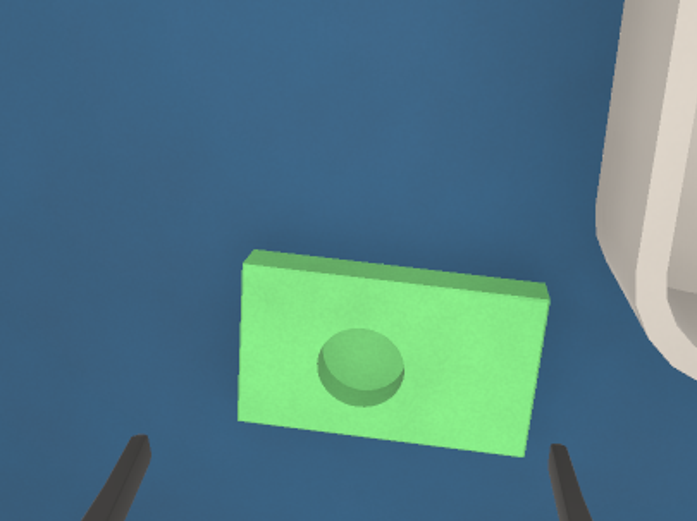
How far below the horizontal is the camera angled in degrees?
67

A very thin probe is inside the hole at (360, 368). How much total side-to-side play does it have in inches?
0.7

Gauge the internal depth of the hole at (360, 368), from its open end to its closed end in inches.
0.3

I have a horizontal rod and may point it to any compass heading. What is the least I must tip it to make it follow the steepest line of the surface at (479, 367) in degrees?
0

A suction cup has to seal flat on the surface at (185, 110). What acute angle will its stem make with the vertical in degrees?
0

